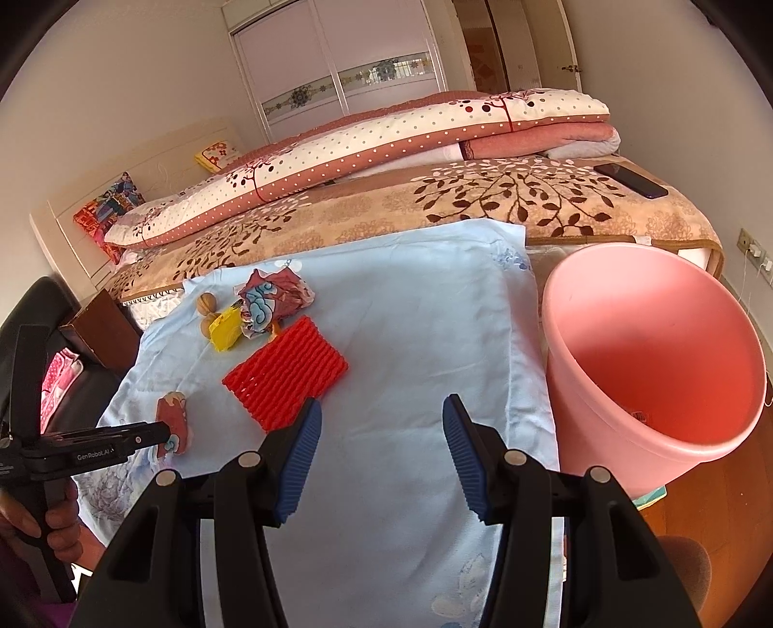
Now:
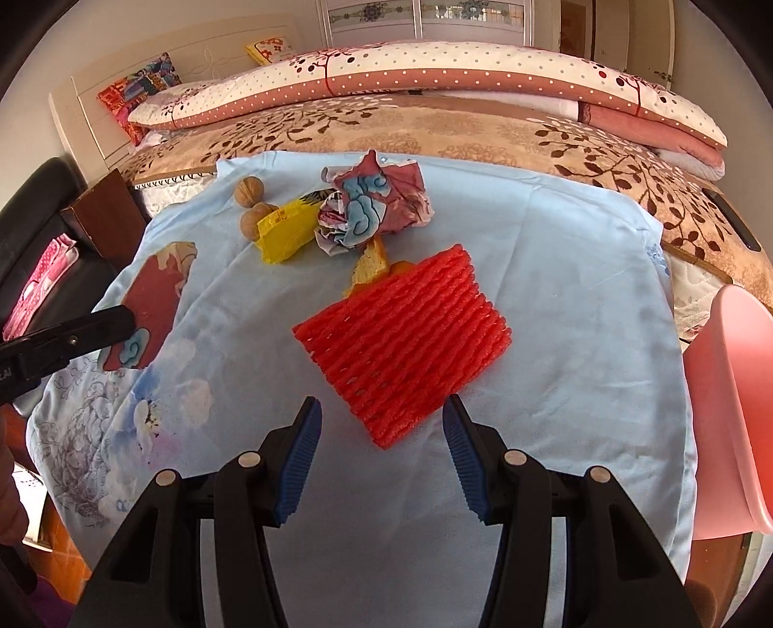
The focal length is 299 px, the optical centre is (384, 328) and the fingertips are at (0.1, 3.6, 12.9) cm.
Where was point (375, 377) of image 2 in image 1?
[267, 402]
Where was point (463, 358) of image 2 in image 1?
[316, 383]
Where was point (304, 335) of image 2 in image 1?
[227, 383]
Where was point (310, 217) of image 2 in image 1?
[238, 317]
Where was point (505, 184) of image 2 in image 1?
[372, 253]
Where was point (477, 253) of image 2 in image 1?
[340, 314]
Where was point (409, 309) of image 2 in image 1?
[276, 359]
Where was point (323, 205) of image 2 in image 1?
[242, 308]
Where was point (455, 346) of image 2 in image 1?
[311, 377]
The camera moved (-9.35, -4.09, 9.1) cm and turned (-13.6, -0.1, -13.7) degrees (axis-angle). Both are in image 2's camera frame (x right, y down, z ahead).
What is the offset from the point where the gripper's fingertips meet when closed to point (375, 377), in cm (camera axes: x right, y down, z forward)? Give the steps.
In image 1: (267, 402)
Lens distortion: too large to triangulate
Estimated depth ≈ 12.5 cm
Right of the camera = (x - centre x) × depth / focal length = (375 - 384) × 12.5 / 299 = -0.4 cm
Down from the camera = (y - centre y) × depth / focal length = (377 - 328) × 12.5 / 299 = 2.0 cm
Offset = (right, down, depth) - fingertips = (-0.4, 2.0, 12.5) - (0.1, 3.6, 12.9) = (-0.5, -1.6, -0.4) cm
Between the fingers? maybe
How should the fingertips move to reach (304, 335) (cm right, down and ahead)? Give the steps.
In image 1: (227, 383)
Lens distortion: too large to triangulate
Estimated depth ≈ 12.5 cm
Right of the camera = (x - centre x) × depth / focal length = (304 - 384) × 12.5 / 299 = -3.3 cm
Down from the camera = (y - centre y) × depth / focal length = (335 - 328) × 12.5 / 299 = 0.3 cm
Offset = (right, down, depth) - fingertips = (-3.3, 0.3, 12.5) - (0.1, 3.6, 12.9) = (-3.4, -3.3, -0.4) cm
Between the fingers? no
